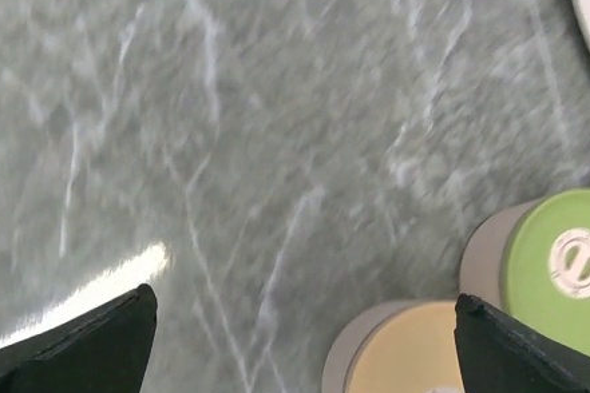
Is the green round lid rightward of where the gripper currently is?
Yes
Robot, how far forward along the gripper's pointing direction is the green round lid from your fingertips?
Approximately 11.1 centimetres.
